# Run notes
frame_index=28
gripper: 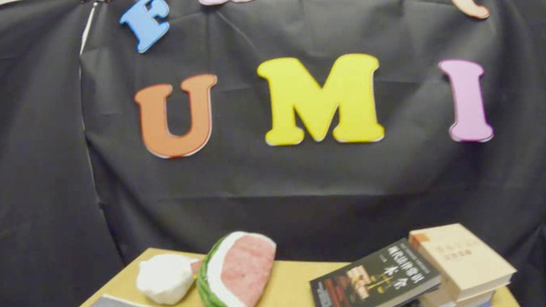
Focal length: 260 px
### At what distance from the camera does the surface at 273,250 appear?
63.4cm.

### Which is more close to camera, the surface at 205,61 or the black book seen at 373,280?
The black book seen at 373,280 is in front.

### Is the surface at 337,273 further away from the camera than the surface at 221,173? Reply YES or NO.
NO

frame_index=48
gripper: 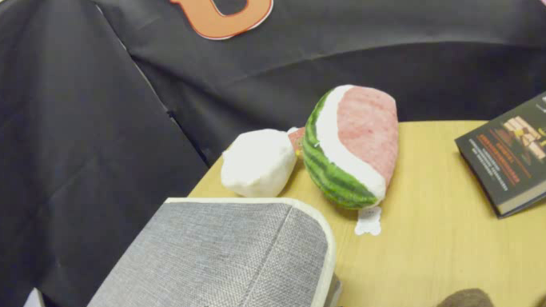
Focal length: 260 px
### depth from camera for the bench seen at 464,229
Depth: 25.9cm.

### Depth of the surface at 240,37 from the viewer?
Maybe 67.6cm.

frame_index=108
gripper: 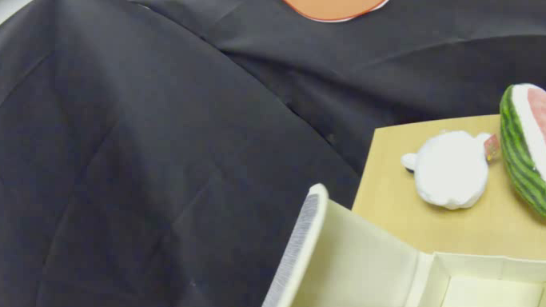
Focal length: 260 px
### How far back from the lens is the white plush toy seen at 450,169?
37.3cm from the camera.

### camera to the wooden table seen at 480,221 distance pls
Depth: 34.4cm.

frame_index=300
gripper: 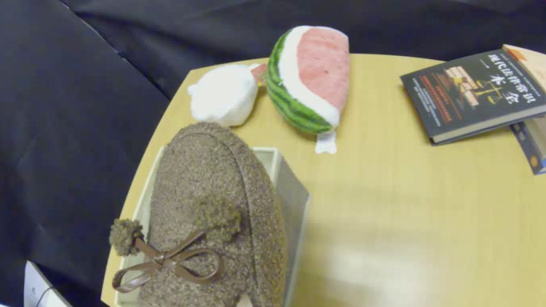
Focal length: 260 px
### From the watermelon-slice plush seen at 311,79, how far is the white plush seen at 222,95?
roughly 18.1cm

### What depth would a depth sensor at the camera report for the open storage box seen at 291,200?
Somewhere near 33.2cm.

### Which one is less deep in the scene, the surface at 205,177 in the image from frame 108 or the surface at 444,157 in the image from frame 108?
The nearer one is the surface at 444,157 in the image from frame 108.

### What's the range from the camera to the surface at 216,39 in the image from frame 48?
It's roughly 70.4cm from the lens.

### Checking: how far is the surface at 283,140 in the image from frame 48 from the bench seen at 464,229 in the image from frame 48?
That's roughly 35.3cm.

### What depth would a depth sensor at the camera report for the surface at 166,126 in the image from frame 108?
71.4cm, roughly.

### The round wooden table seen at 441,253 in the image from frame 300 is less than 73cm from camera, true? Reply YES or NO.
YES

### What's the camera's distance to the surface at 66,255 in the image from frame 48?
Around 64.2cm.

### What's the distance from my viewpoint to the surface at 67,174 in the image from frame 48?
Maybe 68.2cm.

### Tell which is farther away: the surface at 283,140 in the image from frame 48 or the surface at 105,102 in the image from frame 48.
The surface at 105,102 in the image from frame 48 is more distant.

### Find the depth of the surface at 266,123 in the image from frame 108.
Maybe 85.6cm.

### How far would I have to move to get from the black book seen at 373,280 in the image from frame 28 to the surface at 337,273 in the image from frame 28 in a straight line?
That's roughly 9.7cm.

